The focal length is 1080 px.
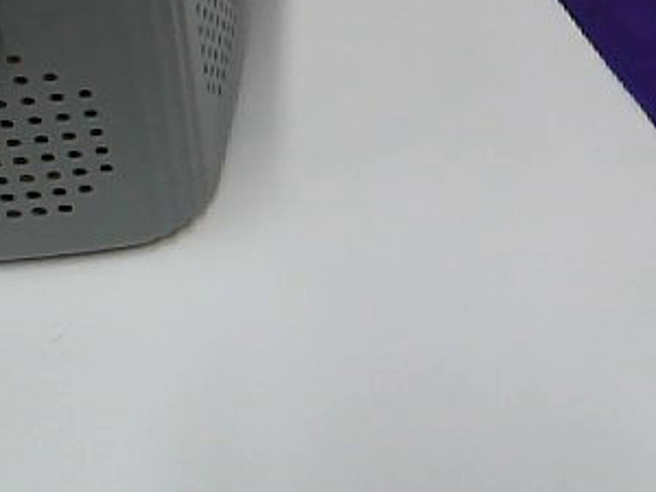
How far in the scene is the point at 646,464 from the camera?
39.7 centimetres

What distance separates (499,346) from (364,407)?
2.39 inches

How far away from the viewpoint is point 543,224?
471mm

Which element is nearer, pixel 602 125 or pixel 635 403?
pixel 635 403

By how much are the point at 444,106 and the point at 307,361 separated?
0.522 ft

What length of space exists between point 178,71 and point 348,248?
0.113 meters

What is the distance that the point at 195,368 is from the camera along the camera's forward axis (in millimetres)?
430

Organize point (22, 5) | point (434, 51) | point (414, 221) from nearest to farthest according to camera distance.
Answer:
1. point (22, 5)
2. point (414, 221)
3. point (434, 51)

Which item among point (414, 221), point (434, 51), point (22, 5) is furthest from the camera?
point (434, 51)

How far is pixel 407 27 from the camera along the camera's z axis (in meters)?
0.560

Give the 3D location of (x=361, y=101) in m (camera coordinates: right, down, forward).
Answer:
(0.017, -0.071, 0.525)

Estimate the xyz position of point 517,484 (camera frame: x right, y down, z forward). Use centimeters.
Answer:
(6.8, 8.6, 39.3)

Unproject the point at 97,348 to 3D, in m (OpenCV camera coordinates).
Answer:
(-0.094, 0.042, 0.437)

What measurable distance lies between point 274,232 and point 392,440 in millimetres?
114

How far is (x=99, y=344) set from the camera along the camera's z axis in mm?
439

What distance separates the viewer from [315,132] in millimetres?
512

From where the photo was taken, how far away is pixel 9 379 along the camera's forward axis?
43.0 cm

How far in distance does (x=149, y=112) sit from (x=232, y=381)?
11.0 centimetres

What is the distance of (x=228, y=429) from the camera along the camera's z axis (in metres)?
0.412

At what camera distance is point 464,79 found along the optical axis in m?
0.531

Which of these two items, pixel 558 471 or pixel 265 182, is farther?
pixel 265 182

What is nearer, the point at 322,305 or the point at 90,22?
the point at 90,22

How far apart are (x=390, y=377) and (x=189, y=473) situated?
8.6cm
